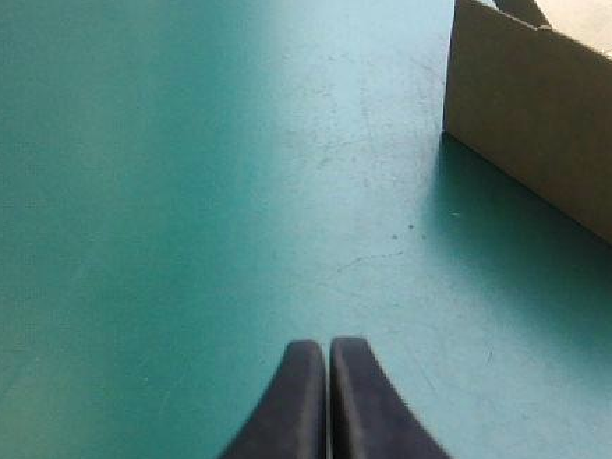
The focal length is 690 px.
**does point column 551, row 396 exceed 8.8 in in distance from the camera
A: Yes
B: No**
A: Yes

**From where this photo was taken, how far away is point column 198, row 53?
A: 5.7 in
B: 2.9 in
C: 21.4 in
D: 11.1 in**
C: 21.4 in

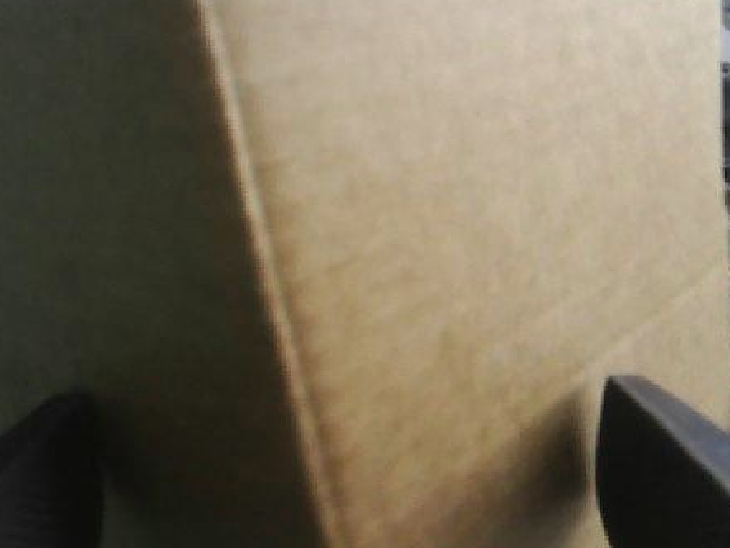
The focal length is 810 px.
**does point column 365, row 86 exceed 8 in in distance from the camera
A: No
B: Yes**
A: No

**From where this photo was taken, how far away is point column 418, row 382?
A: 1.1 in
B: 1.7 in
C: 2.6 in
D: 4.1 in**
D: 4.1 in

